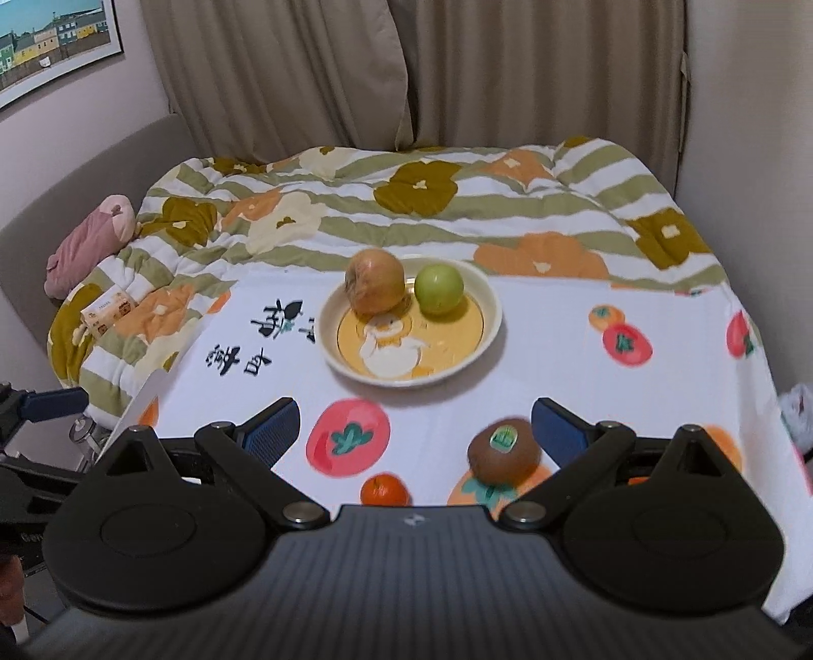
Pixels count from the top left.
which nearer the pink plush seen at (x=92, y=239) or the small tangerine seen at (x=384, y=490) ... small tangerine
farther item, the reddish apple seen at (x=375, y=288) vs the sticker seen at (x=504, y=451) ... reddish apple
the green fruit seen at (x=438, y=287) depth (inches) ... 16.0
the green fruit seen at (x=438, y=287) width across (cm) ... 5.4
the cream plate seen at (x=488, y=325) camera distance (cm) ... 39.5
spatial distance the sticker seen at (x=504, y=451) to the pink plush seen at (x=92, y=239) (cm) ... 126.2
